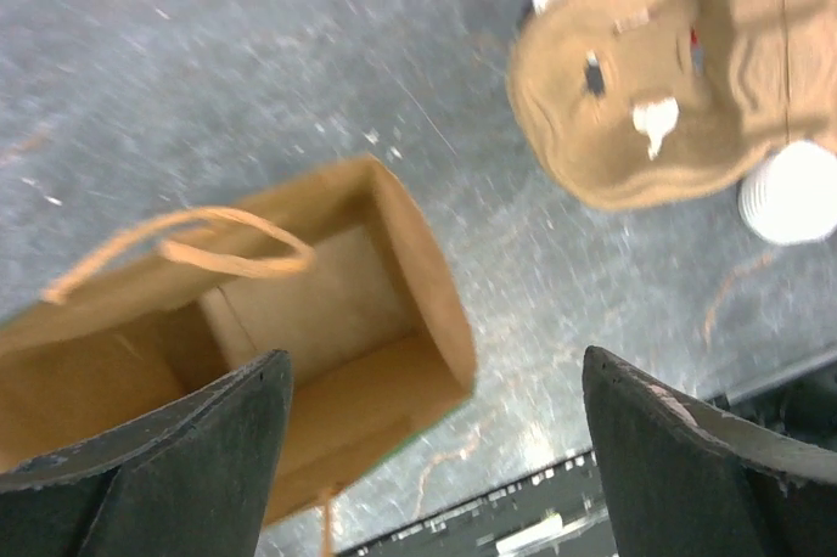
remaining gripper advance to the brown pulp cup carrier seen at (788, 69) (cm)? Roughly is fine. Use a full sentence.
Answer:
Only counting the approach direction, the brown pulp cup carrier seen at (788, 69) is forward of the fingertip plane by 11 cm.
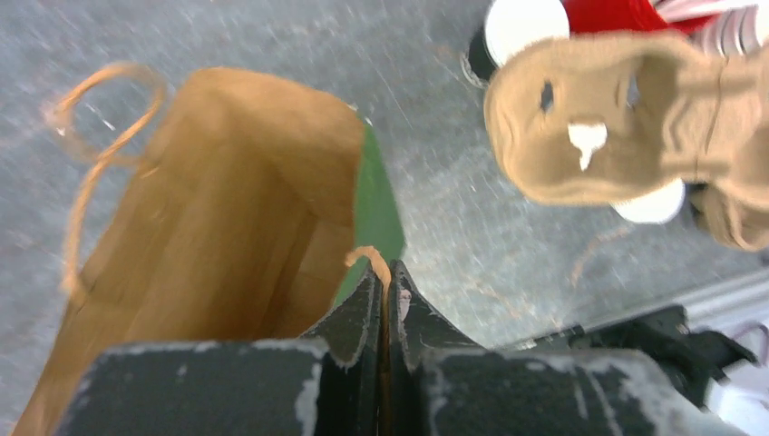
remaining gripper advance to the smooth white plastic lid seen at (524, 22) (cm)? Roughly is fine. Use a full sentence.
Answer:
Only counting the approach direction, the smooth white plastic lid seen at (524, 22) is forward of the fingertip plane by 32 cm.
